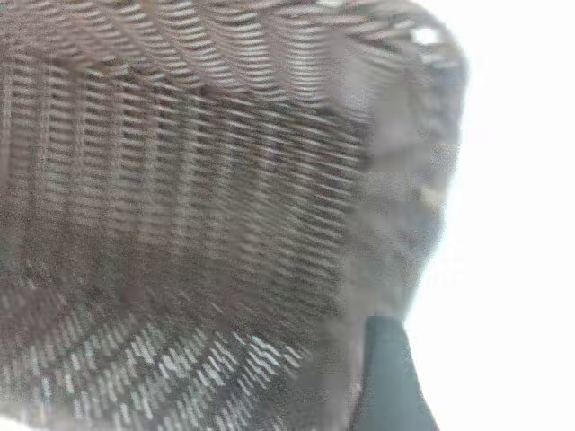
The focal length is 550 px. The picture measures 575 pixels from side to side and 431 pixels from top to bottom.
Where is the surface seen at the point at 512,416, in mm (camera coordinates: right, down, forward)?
(129, 110, 310)

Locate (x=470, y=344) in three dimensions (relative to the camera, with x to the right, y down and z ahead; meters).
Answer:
(0.104, 0.069, 0.304)

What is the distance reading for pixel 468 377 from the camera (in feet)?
1.014

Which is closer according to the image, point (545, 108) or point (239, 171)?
point (545, 108)

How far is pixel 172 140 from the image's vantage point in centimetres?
30.3

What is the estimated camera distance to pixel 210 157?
0.302 metres

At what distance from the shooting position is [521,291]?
29.2 cm

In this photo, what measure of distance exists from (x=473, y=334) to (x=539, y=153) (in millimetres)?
103

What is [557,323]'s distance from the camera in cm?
29.3

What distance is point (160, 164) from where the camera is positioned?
30.8 cm

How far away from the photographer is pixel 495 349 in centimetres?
30.2

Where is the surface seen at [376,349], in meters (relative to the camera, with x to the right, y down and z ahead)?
(0.018, 0.025, 0.107)

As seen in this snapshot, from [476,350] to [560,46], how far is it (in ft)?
0.533

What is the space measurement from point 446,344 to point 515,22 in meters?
0.170

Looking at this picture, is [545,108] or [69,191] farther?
[69,191]

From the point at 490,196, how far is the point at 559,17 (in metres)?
0.089

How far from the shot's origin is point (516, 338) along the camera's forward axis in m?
0.299

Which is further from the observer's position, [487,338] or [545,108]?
[487,338]

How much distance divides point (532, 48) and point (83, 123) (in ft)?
0.779

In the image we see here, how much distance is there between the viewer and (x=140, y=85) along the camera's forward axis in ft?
0.980
